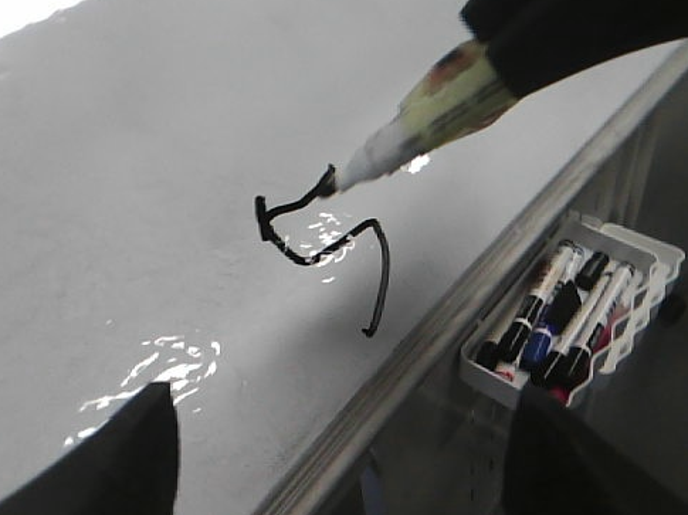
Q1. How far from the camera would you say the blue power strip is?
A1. Blue power strip not visible

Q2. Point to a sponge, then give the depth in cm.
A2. No sponge visible

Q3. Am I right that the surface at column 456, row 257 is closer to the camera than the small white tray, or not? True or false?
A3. True

